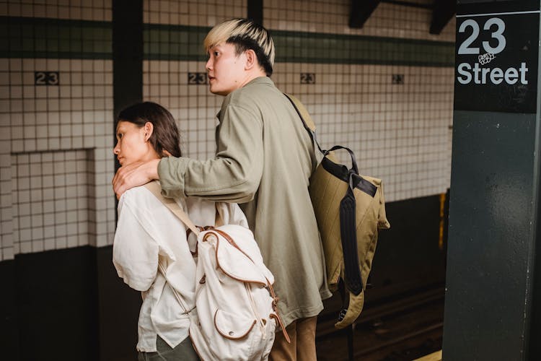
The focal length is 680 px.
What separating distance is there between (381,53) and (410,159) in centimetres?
124

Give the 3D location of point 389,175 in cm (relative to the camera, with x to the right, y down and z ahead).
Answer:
(128, -5, 730)

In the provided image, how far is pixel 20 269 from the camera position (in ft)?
15.9

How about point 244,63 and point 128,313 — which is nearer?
point 244,63

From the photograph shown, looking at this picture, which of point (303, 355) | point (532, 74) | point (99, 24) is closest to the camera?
point (532, 74)

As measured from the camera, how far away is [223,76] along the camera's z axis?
3.02 meters

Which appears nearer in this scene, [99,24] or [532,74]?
[532,74]

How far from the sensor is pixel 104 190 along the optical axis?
5059 millimetres

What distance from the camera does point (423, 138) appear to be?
25.3 ft

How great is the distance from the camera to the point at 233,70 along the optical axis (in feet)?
9.89

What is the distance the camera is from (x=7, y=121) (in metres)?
4.55

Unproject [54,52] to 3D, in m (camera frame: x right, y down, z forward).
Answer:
(-1.50, -0.89, 4.71)

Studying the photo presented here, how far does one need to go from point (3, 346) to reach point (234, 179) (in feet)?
9.59

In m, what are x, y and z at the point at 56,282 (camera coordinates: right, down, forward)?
(-1.59, 0.76, 5.05)

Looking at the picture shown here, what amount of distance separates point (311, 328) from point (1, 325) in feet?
8.42

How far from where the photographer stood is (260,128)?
282 centimetres

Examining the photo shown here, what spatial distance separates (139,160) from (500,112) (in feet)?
4.89

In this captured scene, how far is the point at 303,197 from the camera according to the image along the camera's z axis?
3027 millimetres

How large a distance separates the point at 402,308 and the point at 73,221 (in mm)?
3433

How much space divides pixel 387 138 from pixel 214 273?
5.14 metres

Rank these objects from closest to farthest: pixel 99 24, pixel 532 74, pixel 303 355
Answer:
1. pixel 532 74
2. pixel 303 355
3. pixel 99 24

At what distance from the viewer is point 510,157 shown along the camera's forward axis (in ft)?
9.17

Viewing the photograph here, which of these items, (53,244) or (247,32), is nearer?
(247,32)
